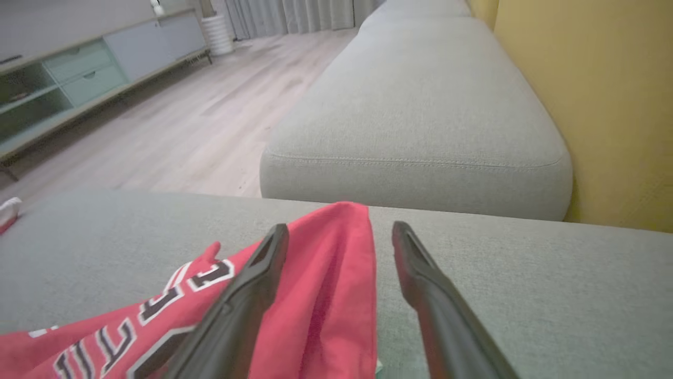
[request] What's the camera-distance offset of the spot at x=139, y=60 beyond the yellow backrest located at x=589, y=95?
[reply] ~1545 millimetres.
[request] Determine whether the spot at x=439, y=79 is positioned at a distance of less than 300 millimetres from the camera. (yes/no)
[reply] No.
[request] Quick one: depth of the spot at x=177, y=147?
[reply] ~1363 millimetres.
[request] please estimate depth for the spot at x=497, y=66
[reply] ~616 millimetres.
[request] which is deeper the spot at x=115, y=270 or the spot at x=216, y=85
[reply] The spot at x=216, y=85.
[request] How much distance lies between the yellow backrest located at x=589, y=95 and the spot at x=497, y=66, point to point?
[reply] ~268 millimetres.
